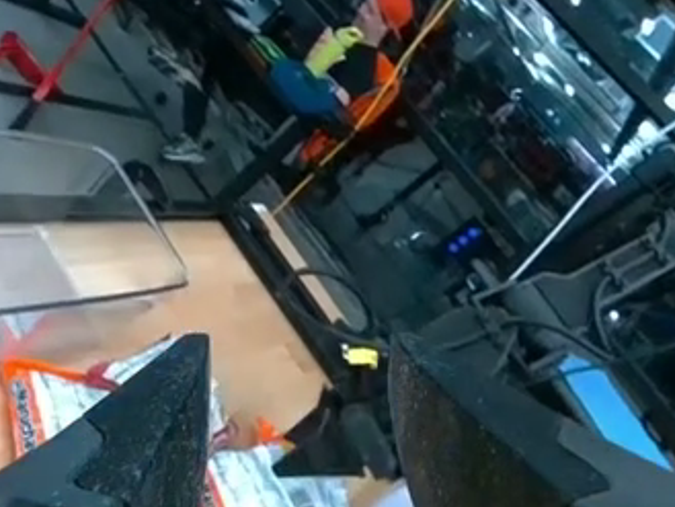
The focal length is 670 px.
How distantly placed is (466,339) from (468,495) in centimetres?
46.6

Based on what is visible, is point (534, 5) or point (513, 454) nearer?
point (513, 454)

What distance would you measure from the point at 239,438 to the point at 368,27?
88.64 inches

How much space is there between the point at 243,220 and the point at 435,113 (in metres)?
2.763

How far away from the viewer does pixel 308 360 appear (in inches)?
33.83

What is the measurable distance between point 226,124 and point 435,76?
1.244m

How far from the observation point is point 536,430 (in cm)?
7.6

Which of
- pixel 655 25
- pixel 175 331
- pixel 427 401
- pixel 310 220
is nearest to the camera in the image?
pixel 427 401

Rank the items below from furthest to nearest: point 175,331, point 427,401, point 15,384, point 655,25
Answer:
point 655,25 → point 175,331 → point 15,384 → point 427,401

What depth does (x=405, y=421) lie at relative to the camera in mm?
98

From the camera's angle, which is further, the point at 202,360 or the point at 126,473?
the point at 202,360

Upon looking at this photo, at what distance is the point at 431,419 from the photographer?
0.293ft

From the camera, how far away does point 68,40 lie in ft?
9.058

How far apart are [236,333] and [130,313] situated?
26.0cm

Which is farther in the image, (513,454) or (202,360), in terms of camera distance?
(202,360)

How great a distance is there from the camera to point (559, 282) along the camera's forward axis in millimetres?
631

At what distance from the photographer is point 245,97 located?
277.1 cm

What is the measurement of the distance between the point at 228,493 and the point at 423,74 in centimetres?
323.9

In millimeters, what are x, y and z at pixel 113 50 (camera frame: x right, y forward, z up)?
(-1065, 3024, 968)

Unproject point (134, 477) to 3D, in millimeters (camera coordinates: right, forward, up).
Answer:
(-19, 60, -21)

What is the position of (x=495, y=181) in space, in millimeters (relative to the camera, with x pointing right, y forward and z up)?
(776, 3503, 364)

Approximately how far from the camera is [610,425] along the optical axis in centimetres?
128.1

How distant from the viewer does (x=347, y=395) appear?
612mm
